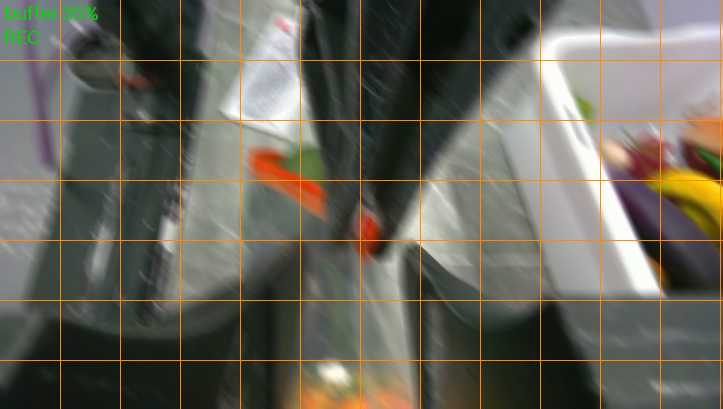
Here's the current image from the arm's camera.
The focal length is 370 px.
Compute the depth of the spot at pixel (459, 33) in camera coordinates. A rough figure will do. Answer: The distance from the camera to the spot at pixel (459, 33) comes out to 91 mm.
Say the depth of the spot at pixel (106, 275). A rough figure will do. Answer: Seen from the camera, the spot at pixel (106, 275) lies at a depth of 353 mm.
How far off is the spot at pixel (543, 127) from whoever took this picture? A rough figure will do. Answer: The depth of the spot at pixel (543, 127) is 390 mm.
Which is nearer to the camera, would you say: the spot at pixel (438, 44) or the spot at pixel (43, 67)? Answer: Between the spot at pixel (438, 44) and the spot at pixel (43, 67), the one that comes first in depth is the spot at pixel (438, 44).
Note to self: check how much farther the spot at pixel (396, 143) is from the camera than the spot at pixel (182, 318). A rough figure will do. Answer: The depth of the spot at pixel (396, 143) minus the depth of the spot at pixel (182, 318) comes out to 29 mm.
